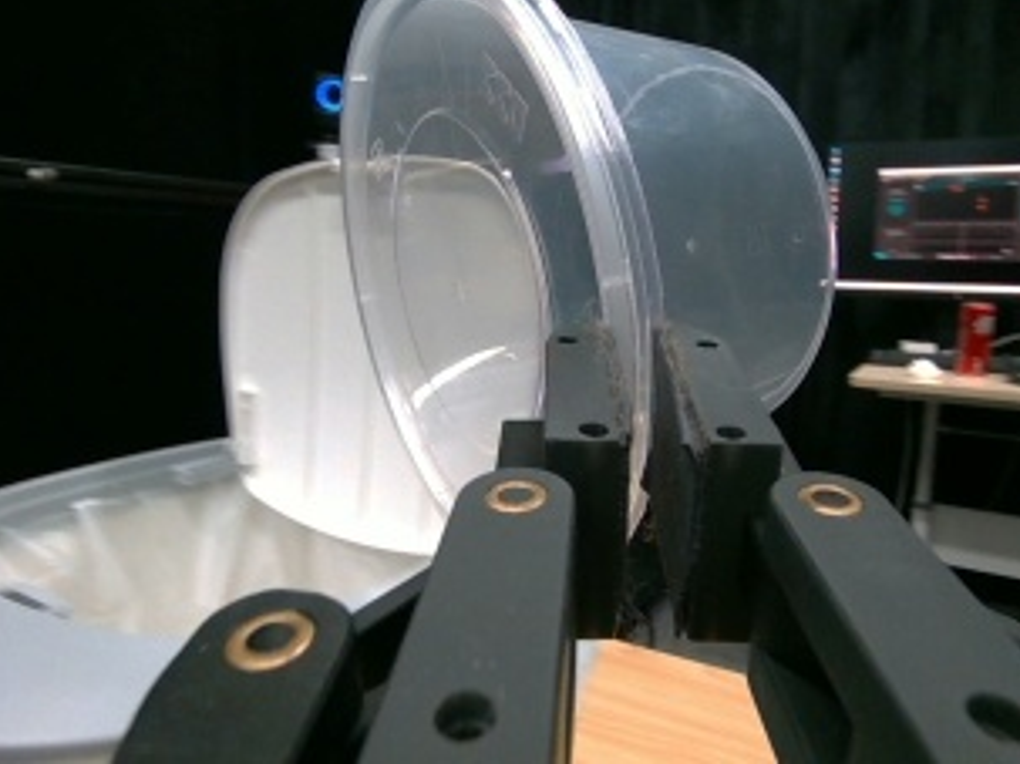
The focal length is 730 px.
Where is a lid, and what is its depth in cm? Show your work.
Pixel: (328, 466)
Opposite edges: (251, 194), (358, 538)
Span in pixels = sqrt((358 - 251)**2 + (538 - 194)**2) = 360 px
Actual span ~ 15.6 cm
Depth = focal length * actual span / span in pixels = 730 * 15.6 / 360 = 31.6 cm
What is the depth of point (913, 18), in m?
1.855
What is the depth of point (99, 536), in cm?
29.0
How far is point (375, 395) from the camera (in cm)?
29.6
